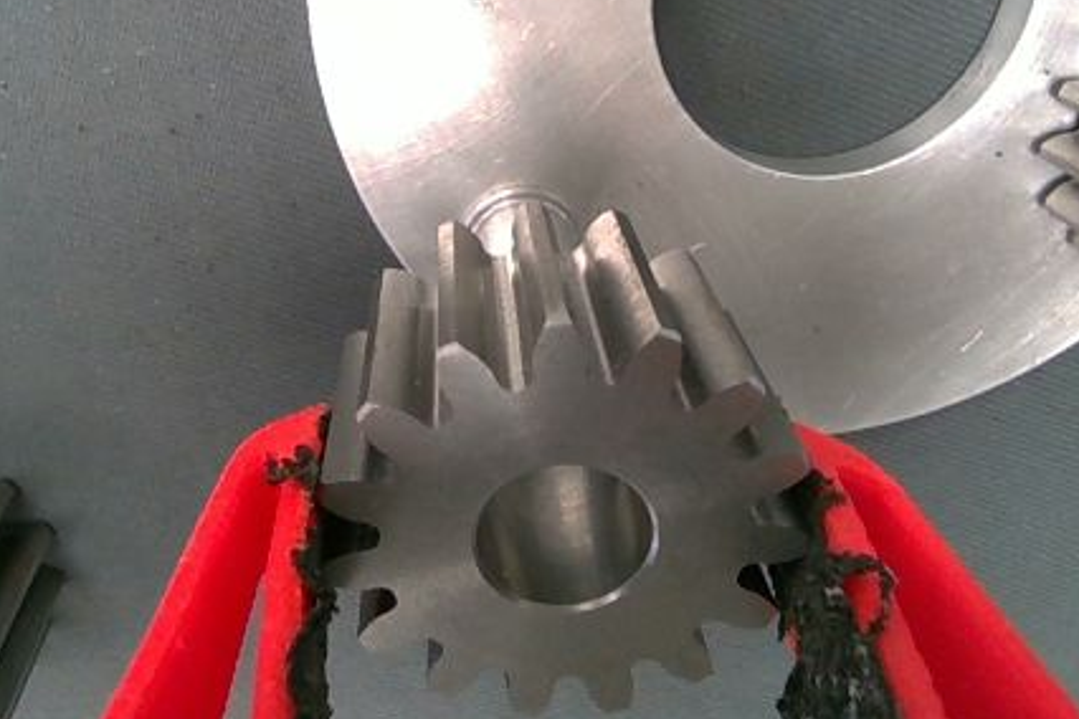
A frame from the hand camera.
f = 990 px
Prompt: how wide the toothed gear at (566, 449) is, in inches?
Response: 1.5 in

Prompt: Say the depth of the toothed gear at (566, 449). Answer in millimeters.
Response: I'd say 80 mm.

